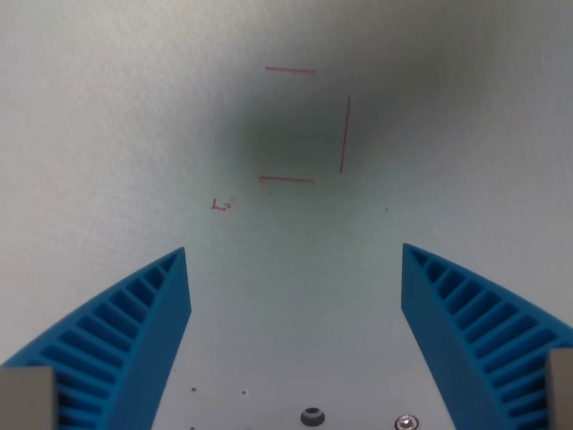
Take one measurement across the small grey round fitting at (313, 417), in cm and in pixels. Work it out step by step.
Actual span ≈ 1.5 cm
Endpoints: (300, 417), (324, 417)
Span in the image = 324 − 300 = 24 px
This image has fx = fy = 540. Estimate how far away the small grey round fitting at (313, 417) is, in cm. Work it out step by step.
Distance from the camera = focal length × actual span / span in the image = 540 × 1.5 / 24 = 33.8 cm
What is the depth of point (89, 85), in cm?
29.7
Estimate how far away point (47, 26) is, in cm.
28.8
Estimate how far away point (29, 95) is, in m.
0.299
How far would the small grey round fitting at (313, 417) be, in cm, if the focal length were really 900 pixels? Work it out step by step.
Distance from the camera = focal length × actual span / span in the image = 900 × 1.5 / 24 = 56.2 cm
